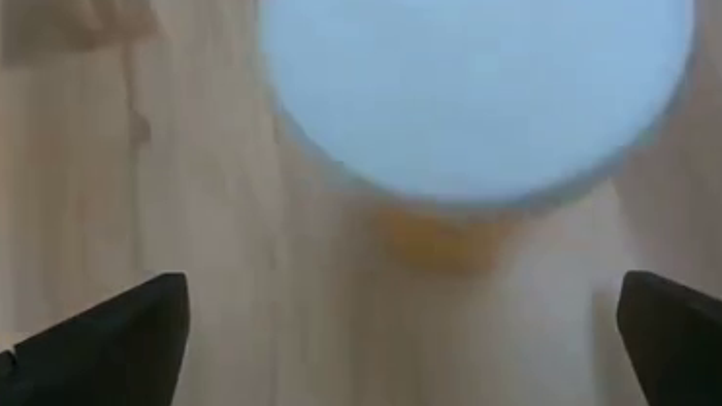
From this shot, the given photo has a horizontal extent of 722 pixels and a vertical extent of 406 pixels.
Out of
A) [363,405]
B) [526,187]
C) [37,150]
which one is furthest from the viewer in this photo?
[37,150]

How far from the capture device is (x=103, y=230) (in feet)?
0.45

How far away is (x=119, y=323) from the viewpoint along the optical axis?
8.3cm

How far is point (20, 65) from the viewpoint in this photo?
15.1 cm

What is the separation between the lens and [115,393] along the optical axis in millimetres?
80

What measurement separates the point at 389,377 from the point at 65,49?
10.9 centimetres

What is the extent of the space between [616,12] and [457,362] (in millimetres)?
73

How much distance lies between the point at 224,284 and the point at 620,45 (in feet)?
0.30

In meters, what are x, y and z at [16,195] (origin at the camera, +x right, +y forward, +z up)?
(-0.079, 0.141, 0.002)

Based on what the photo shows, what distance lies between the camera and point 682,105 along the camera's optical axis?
5.06 inches

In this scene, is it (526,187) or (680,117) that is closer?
(526,187)

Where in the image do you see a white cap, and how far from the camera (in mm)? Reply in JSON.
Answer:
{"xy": [478, 20], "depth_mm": 70}

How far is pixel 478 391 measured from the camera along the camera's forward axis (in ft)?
0.39

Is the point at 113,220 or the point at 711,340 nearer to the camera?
the point at 711,340

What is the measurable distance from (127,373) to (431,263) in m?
0.06

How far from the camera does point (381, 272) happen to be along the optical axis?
12.7 cm

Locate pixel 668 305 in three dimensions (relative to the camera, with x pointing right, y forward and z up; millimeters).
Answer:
(45, 94, -15)

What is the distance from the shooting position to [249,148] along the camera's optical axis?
0.451 feet
